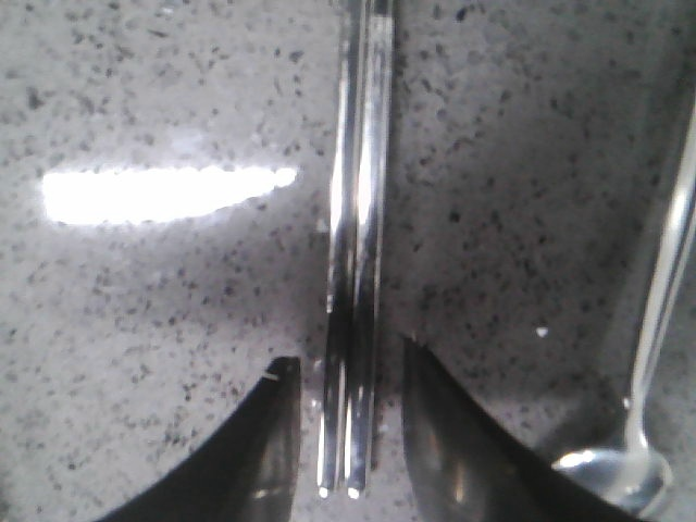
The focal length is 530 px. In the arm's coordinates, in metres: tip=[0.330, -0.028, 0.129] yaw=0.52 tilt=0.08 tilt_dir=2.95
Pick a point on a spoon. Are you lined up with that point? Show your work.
Spoon: at (624, 470)
Going straight down, the gripper lands at: (361, 359)
Offset right in the picture ≈ 0.067 m
Offset up in the picture ≈ -0.032 m
Picture right, in the arm's axes = (cos(yaw), sin(yaw)) = (cos(0.52), sin(0.52)) = (0.868, 0.497)
Picture up, in the arm's axes = (-sin(yaw), cos(yaw)) = (-0.497, 0.868)
Move = offset right × picture right + offset up × picture up = 0.067 × (0.868, 0.497) + (-0.032) × (-0.497, 0.868) = (0.074, 0.006) m
Goal = tip + move = (0.330, -0.028) + (0.074, 0.006) = (0.404, -0.022) m
Distance to move = √(0.074² + 0.006²) = 0.074 m
Lined up (within 0.02 m)? 0.074 ≥ 0.02, so no
